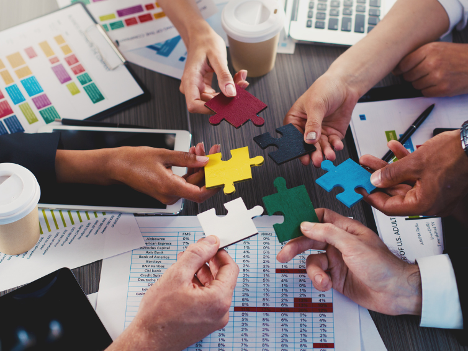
Out of the clipboard at (x=452, y=239) and the document page at (x=391, y=128), which is closer in?
=> clipboard
